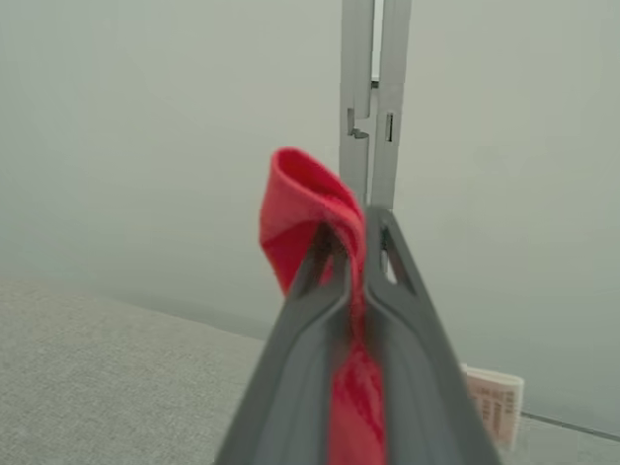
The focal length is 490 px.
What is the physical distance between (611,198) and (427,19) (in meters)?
0.26

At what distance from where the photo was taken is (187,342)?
1.440 ft

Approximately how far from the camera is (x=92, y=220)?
0.78m

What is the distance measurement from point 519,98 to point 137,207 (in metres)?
0.54

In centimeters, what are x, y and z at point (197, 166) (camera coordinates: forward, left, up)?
(65.6, 14.9, 8.9)

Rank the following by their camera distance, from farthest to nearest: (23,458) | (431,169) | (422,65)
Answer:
(431,169), (422,65), (23,458)

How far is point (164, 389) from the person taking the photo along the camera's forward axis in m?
0.39

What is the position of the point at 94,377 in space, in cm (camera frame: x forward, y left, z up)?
(39.3, 16.4, -11.0)

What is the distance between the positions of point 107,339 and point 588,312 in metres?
0.50

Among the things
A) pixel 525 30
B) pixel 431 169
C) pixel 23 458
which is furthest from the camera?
pixel 431 169

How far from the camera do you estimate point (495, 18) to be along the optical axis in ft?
1.43

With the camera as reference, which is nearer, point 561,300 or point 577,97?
point 577,97

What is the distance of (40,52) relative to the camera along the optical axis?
2.182 ft

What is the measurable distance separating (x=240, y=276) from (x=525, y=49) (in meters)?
0.47

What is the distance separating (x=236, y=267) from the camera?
708mm

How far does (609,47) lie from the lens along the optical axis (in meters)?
0.41

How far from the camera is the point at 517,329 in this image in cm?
57.9

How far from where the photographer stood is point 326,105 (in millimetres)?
551

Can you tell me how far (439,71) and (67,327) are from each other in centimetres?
42.6

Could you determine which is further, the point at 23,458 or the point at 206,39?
the point at 206,39

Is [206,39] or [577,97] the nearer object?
[577,97]

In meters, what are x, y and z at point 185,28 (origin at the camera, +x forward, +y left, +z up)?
(0.569, 0.149, 0.243)

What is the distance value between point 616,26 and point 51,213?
0.81m
